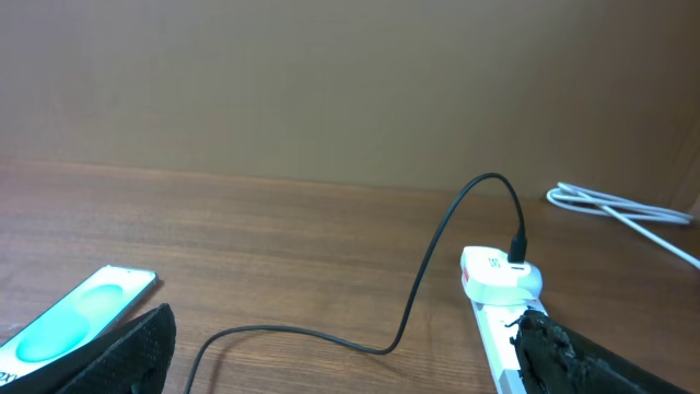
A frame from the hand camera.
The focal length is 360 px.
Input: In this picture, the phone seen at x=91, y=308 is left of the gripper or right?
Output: left
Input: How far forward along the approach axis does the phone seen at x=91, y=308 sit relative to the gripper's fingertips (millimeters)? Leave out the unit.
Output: 184
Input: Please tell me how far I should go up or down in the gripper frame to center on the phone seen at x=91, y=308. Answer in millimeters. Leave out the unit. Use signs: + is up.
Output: -163
